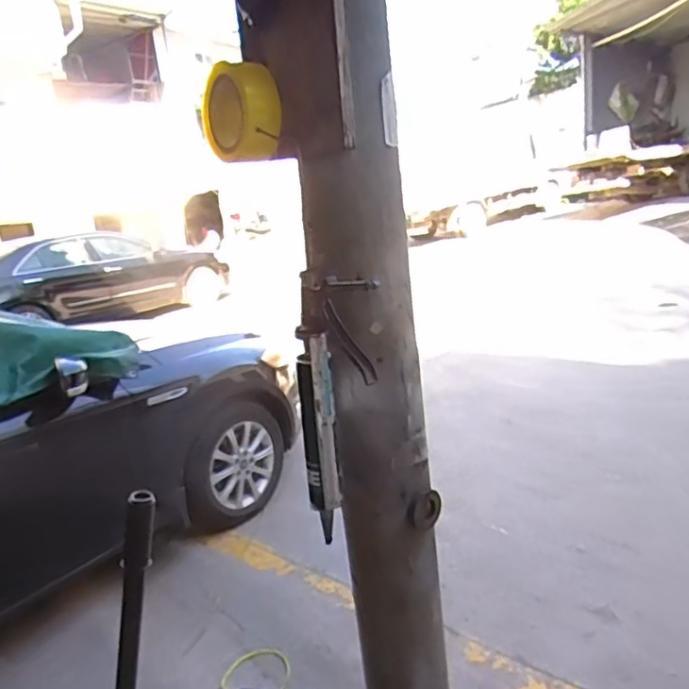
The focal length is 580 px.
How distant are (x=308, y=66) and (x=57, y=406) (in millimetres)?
1901

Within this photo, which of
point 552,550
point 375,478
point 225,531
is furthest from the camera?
point 225,531

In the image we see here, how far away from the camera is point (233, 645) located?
6.746 ft

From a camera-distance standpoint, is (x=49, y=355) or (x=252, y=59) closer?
(x=252, y=59)

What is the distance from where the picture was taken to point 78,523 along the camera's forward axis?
7.557 ft

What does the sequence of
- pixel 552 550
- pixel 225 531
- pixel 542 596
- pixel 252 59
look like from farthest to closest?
pixel 225 531 → pixel 552 550 → pixel 542 596 → pixel 252 59

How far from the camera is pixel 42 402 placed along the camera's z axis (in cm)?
210.8

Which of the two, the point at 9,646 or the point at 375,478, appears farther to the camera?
the point at 9,646

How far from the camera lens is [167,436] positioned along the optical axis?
254.6cm

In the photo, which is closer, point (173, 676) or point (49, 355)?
point (173, 676)

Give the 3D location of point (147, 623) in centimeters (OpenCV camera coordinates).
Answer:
(-74.6, 105.7, 220.2)

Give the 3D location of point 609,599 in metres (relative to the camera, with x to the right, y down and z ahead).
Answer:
(0.942, 0.908, 2.066)

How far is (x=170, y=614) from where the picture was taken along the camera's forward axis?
88.37 inches

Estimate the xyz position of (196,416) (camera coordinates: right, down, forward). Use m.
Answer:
(-0.668, 0.327, 2.627)

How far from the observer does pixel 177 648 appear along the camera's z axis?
206.2 cm

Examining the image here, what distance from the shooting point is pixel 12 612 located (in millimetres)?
2041

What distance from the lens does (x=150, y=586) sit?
2387 millimetres

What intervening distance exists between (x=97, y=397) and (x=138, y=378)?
0.167 metres

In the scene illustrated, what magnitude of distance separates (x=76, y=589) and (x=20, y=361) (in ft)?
2.803

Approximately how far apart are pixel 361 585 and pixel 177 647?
1508 millimetres

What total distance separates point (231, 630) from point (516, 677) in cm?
99.7

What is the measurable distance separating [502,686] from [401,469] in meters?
1.367

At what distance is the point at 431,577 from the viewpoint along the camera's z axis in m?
0.875
